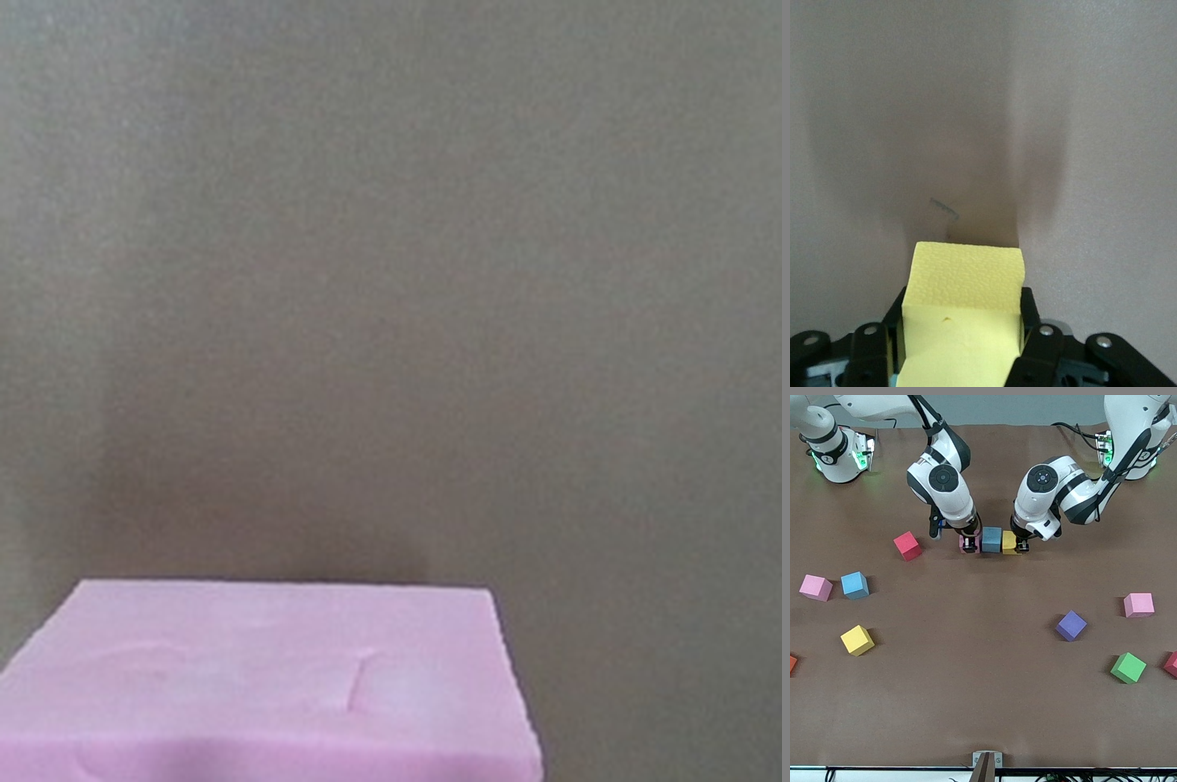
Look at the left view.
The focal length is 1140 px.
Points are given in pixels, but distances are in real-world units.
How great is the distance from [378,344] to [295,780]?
0.249 feet

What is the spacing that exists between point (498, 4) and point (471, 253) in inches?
1.32

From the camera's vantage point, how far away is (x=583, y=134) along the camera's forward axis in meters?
0.17

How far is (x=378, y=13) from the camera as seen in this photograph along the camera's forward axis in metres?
0.16

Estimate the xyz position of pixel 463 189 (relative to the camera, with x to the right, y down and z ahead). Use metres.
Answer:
(0.010, -0.028, 0.165)

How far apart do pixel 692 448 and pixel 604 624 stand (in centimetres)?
3.0

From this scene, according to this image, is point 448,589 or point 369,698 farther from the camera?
point 448,589

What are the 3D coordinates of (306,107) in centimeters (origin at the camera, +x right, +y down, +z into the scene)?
(-1.2, -3.9, 16.2)

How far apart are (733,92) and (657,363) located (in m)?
0.04

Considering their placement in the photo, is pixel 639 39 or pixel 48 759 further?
pixel 639 39

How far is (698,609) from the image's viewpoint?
179 mm

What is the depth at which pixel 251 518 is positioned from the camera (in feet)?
0.56

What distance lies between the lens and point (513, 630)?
0.578ft

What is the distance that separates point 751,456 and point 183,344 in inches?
3.42

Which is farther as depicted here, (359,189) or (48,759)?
(359,189)

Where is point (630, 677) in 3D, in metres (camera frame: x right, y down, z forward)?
(0.038, 0.046, 0.179)

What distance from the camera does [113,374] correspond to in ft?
0.54

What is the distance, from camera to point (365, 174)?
16.4 centimetres

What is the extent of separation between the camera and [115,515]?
0.17 metres

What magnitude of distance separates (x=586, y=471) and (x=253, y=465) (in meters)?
0.05

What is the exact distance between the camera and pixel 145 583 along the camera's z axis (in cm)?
15.3
